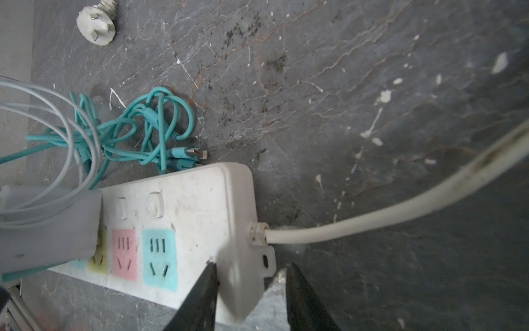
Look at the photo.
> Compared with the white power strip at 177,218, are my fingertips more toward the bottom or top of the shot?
bottom
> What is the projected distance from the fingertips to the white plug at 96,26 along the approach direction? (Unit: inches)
approximately 7.2 inches
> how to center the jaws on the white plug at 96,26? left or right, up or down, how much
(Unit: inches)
left by 6.6 inches, up by 4.8 inches
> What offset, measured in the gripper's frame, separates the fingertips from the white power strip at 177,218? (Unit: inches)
left by 1.7 inches, up by 0.4 inches, forward by 1.0 inches
